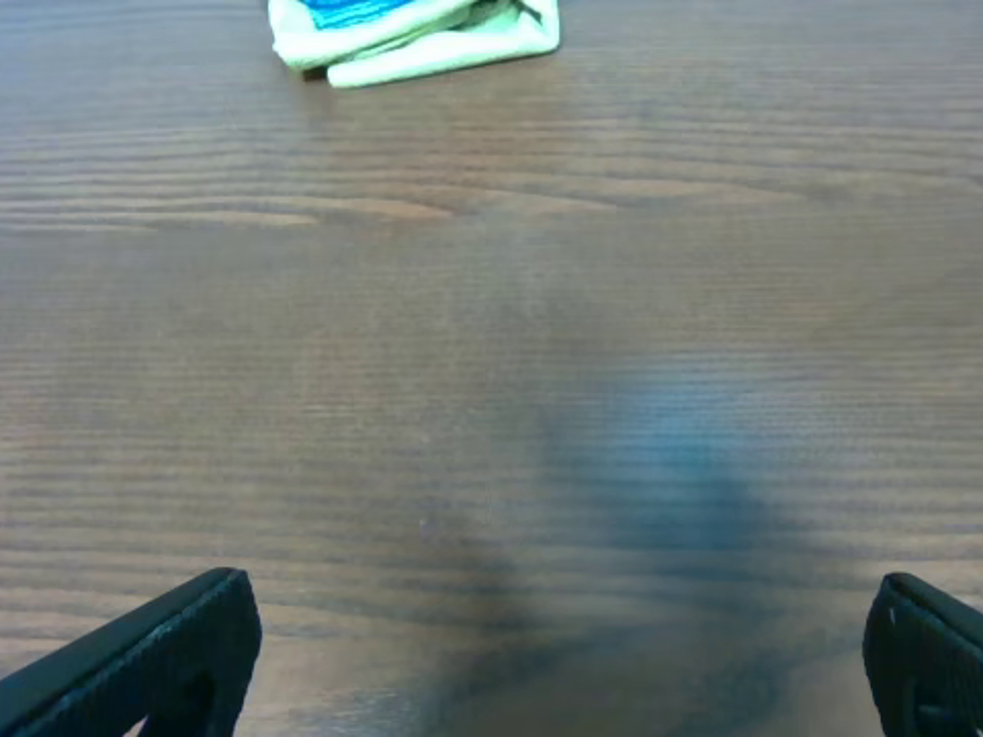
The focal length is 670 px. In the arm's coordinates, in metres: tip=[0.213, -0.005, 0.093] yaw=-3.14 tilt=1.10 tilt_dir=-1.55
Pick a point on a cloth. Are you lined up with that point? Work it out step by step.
Cloth: at (379, 41)
Going straight down, the gripper lands at: (559, 725)
Error right in the image ≈ -0.097 m
Error up in the image ≈ 0.323 m
Image right, in the arm's axes = (cos(yaw), sin(yaw)) = (cos(-3.14), sin(-3.14)) = (-1.000, -0.002)
Image up, in the arm's axes = (-sin(yaw), cos(yaw)) = (0.002, -1.000)
Move = error right × image right + error up × image up = -0.097 × (-1.000, -0.002) + 0.323 × (0.002, -1.000) = (0.098, -0.323) m
Target = tip + move = (0.213, -0.005) + (0.098, -0.323) = (0.311, -0.328) m
Distance to move = √(0.098² + (-0.323)²) = 0.338 m
Lined up (within 0.02 m)? 0.338 ≥ 0.02, so no
